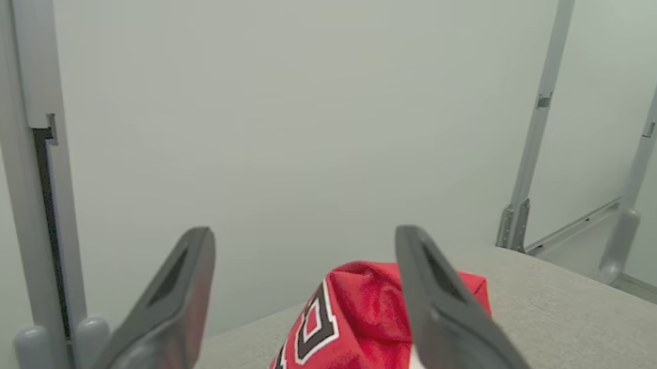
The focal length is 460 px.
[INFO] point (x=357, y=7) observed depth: 26.5in
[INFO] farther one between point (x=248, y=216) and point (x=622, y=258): point (x=622, y=258)
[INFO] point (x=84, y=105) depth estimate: 19.2in
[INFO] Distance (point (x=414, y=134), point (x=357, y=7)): 10.1in
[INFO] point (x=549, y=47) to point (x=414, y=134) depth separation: 7.5in
